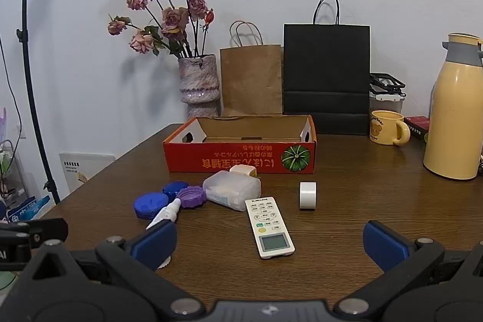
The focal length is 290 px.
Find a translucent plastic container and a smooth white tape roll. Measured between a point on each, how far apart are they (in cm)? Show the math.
Translucent plastic container: at (226, 188), depth ≈ 46.8 cm
Smooth white tape roll: at (307, 188), depth ≈ 45.0 cm
Offset in the image plane ≈ 13.2 cm
Depth offset = 46.8 − 45.0 = 1.8 cm
Total distance = √(offset in the image plane² + depth offset²) = √(13.2² + 1.8²) = 13.3 cm
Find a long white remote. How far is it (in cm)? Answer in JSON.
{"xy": [271, 235], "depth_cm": 38.2}
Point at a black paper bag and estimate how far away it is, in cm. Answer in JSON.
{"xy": [326, 59], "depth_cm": 77.6}
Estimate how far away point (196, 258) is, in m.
0.360
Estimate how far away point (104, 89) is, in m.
1.040
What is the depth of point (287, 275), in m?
0.329
